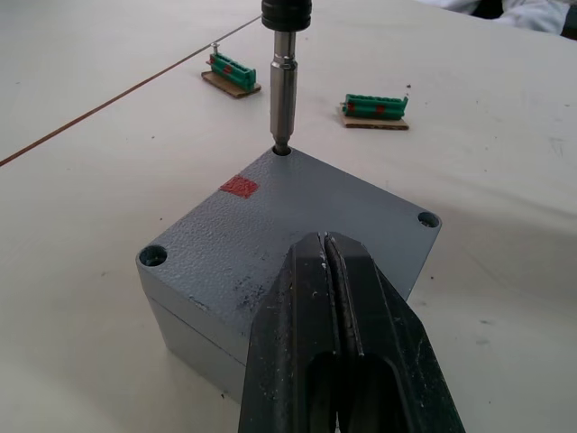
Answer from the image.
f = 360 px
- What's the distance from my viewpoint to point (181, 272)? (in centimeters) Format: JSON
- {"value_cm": 10}
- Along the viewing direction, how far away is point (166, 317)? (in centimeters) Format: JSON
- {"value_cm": 11}
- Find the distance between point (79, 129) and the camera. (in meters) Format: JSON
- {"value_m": 0.23}
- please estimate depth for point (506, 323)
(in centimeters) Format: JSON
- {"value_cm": 17}
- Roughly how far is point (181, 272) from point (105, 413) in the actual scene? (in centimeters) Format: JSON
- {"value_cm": 7}
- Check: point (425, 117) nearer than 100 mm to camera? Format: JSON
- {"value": false}
